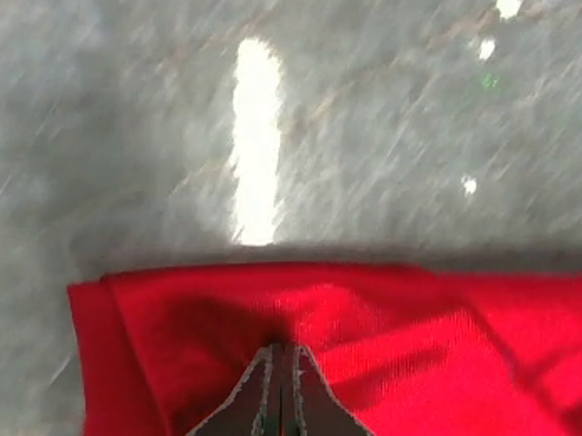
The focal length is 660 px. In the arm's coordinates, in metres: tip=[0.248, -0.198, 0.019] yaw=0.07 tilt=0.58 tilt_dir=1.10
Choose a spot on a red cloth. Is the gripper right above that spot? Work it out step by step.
Red cloth: at (493, 379)
Where the gripper would land: (268, 341)
Error right in the picture: about 0.058 m
Error up in the picture: about -0.016 m
Picture right, in the arm's axes = (cos(yaw), sin(yaw)) = (cos(0.07), sin(0.07)) = (0.998, 0.070)
Picture up, in the arm's axes = (-sin(yaw), cos(yaw)) = (-0.070, 0.998)
Move = error right * picture right + error up * picture up = 0.058 * (0.998, 0.070) + (-0.016) * (-0.070, 0.998) = (0.059, -0.012) m
Target = tip + move = (0.248, -0.198) + (0.059, -0.012) = (0.307, -0.210) m
Length of the move = sqrt(0.059^2 + (-0.012)^2) = 0.060 m
Lined up (within 0.02 m)? 0.060 >= 0.02, so no
